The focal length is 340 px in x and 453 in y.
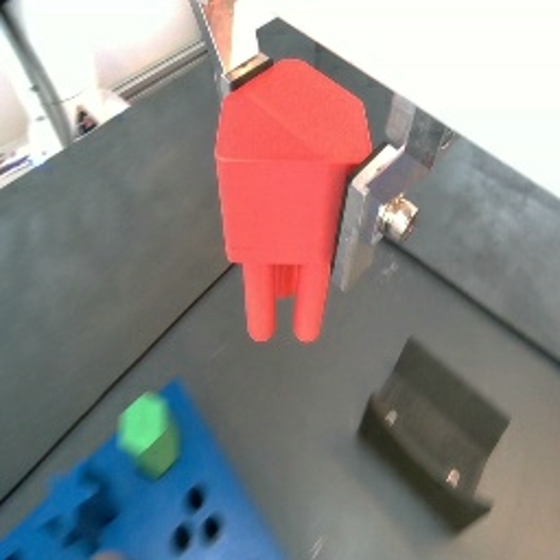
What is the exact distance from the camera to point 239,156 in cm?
11.6

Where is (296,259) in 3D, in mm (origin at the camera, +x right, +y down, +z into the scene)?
(10, -7, 142)

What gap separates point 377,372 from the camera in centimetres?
42.9

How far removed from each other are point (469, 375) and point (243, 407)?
28.1cm

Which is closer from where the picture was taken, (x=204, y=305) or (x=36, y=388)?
(x=36, y=388)

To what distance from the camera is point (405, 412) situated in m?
0.40

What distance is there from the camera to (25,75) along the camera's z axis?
0.45 metres

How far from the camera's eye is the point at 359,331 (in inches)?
18.11

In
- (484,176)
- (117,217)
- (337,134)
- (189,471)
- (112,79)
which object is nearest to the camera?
(337,134)

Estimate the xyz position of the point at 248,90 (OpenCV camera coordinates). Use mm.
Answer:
(-10, -57, 136)

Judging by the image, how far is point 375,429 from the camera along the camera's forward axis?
35.5cm

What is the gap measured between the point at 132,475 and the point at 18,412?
0.15m

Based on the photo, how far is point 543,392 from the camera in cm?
41.0

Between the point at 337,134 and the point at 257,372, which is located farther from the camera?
the point at 257,372

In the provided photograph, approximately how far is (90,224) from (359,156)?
386 millimetres

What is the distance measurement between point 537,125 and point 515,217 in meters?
0.47

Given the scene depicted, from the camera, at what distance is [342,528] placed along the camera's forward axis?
0.35 m

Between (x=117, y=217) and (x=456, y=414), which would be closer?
(x=456, y=414)

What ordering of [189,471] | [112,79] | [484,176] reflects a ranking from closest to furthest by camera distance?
[189,471], [484,176], [112,79]

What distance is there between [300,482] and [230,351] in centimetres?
15.1

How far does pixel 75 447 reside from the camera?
1.292ft

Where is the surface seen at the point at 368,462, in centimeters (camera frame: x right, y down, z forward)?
(10.6, 15.0, 37.8)

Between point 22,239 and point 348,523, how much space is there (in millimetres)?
418
